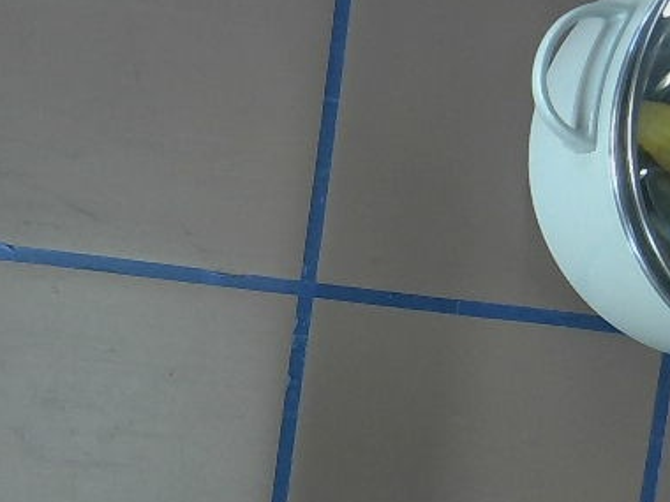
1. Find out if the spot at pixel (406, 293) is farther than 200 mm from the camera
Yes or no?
Yes
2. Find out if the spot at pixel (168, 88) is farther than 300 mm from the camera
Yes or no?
Yes
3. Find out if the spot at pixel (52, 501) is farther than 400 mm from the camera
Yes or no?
Yes
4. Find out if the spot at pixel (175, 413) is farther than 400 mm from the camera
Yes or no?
Yes
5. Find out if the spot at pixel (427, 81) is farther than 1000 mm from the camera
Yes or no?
No
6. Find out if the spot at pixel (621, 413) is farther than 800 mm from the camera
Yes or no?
No
